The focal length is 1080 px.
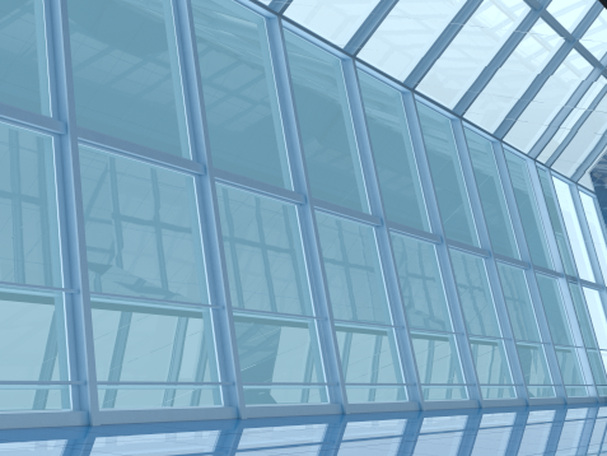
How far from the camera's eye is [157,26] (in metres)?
47.4

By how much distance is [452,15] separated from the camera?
10.8m

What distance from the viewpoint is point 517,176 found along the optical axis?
39844 millimetres

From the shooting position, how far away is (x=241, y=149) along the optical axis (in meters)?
42.5

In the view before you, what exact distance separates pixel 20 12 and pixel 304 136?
1818cm

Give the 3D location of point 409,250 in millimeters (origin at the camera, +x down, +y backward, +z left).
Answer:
(651, -36266, -3480)

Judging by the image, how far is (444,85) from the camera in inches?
603

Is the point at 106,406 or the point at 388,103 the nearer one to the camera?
the point at 388,103

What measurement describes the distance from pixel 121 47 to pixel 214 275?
39012 mm

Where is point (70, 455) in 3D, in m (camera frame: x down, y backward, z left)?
(1.18, -6.43, 1.25)

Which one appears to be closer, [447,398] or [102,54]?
[447,398]

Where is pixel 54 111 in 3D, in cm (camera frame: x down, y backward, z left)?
(-98, -914, 207)

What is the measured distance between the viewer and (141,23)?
47840mm

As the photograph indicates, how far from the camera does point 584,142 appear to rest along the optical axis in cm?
1744

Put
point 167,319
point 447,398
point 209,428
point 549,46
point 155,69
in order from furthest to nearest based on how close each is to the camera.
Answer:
1. point 155,69
2. point 167,319
3. point 447,398
4. point 549,46
5. point 209,428

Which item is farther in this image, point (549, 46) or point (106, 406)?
point (106, 406)

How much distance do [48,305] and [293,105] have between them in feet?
118

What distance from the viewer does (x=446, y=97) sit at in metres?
16.4

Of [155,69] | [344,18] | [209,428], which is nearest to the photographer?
[209,428]

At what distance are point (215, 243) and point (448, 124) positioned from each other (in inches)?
1173

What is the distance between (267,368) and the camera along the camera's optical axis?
38.6 meters

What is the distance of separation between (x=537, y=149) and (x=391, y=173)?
18376 mm

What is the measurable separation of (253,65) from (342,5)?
107 ft
